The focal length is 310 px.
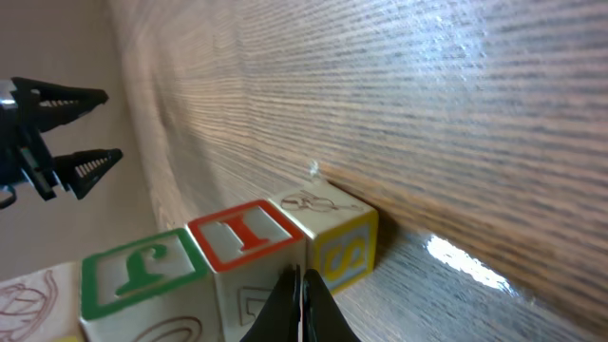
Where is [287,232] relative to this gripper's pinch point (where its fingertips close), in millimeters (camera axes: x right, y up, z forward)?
(-4, 15, 3)

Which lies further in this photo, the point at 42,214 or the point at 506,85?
the point at 42,214

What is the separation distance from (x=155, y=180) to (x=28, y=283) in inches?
22.11

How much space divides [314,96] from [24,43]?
0.726 m

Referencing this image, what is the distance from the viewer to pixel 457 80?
77mm

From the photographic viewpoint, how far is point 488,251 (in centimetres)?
8.0

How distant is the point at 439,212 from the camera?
9.0 cm

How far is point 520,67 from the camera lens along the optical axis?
6.5cm

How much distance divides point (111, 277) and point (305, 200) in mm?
64

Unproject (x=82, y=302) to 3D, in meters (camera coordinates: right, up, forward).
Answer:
(-0.053, -0.032, 0.074)

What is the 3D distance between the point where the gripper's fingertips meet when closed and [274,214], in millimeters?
25

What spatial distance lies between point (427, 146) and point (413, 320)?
2.49 inches

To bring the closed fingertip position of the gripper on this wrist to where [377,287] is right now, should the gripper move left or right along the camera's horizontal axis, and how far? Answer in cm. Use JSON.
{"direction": "right", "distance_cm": 3.0}

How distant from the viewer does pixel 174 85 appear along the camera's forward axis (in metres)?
0.311

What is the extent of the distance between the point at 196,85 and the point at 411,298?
22.3 centimetres

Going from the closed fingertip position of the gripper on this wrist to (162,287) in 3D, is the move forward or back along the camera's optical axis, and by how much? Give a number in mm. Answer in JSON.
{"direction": "back", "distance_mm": 18}

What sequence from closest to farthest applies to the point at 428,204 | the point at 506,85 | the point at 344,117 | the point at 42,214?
the point at 506,85, the point at 428,204, the point at 344,117, the point at 42,214

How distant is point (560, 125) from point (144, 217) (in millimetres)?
868

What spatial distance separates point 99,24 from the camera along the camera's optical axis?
62.7 centimetres

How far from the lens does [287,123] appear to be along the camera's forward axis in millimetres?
148

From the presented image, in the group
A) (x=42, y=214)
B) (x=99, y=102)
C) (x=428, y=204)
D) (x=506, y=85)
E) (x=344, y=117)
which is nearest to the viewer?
(x=506, y=85)

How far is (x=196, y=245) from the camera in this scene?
92mm

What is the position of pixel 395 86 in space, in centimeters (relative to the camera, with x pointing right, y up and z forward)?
(2.8, 2.5, 9.2)

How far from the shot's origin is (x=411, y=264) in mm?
103

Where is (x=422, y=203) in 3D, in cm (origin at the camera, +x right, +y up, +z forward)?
(3.7, -1.0, 9.4)

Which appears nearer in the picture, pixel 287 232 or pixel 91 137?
pixel 287 232

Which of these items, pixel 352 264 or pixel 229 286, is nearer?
pixel 229 286
